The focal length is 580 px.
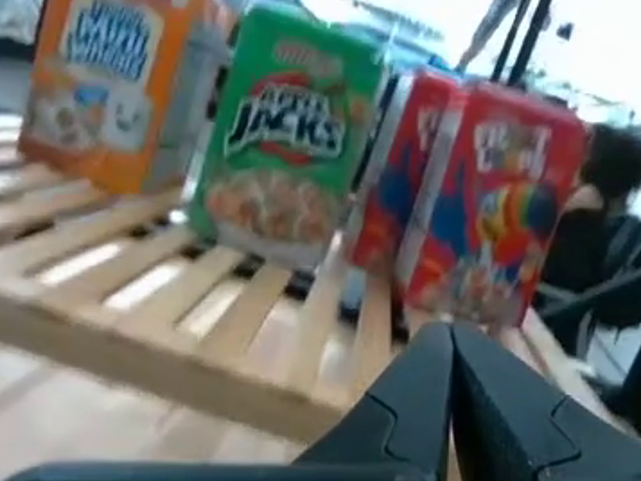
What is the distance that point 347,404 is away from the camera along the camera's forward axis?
0.197m

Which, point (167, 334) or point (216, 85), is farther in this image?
point (216, 85)

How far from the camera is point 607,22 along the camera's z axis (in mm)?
3939

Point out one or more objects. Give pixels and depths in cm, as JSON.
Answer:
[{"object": "green box", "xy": [291, 131], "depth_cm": 30.7}, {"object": "orange box", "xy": [112, 56], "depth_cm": 32.9}]

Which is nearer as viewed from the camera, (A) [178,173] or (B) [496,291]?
(B) [496,291]

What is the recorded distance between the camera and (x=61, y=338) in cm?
19.9

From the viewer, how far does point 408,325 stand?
29.7 centimetres

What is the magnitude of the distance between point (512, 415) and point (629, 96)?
4.552 meters

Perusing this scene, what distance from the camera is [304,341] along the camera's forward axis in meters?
0.232

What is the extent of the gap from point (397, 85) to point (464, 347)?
28.9 centimetres

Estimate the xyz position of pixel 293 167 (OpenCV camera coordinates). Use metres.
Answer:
(-0.013, -0.038, 0.310)

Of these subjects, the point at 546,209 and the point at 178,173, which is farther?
the point at 178,173

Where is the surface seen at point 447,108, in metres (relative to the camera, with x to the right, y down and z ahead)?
(0.073, -0.075, 0.327)

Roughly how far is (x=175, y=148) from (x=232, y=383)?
0.208 meters

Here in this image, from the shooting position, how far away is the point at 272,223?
1.034 ft

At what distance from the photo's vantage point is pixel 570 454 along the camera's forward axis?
0.057 m

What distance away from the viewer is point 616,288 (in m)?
0.717

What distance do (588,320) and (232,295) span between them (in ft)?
2.111
